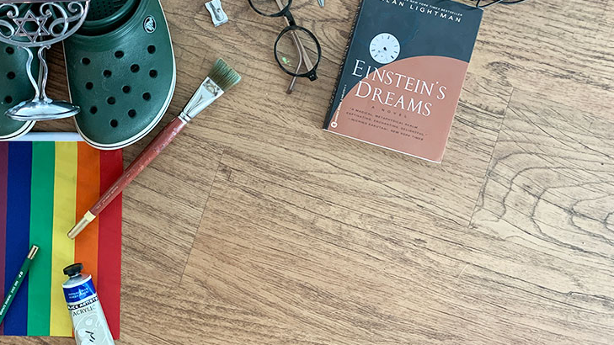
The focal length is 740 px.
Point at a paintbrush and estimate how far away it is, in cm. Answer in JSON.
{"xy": [166, 135], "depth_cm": 75.7}
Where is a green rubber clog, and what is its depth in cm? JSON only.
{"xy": [114, 37], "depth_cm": 70.4}
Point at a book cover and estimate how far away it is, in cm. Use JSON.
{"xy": [404, 69], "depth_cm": 77.2}
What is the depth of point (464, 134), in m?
0.78
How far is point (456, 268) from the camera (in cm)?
78.3
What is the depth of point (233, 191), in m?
0.78
